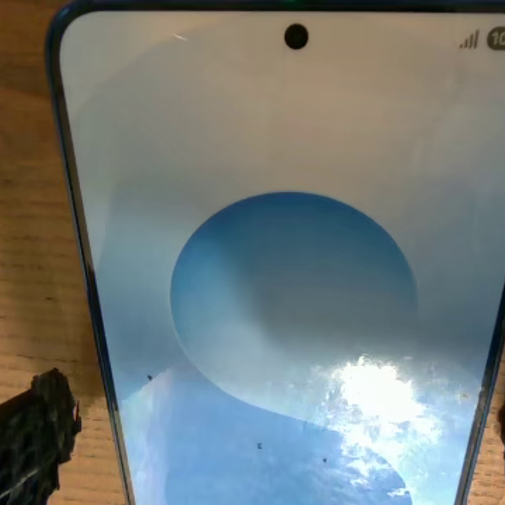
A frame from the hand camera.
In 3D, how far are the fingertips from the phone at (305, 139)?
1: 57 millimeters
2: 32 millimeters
1
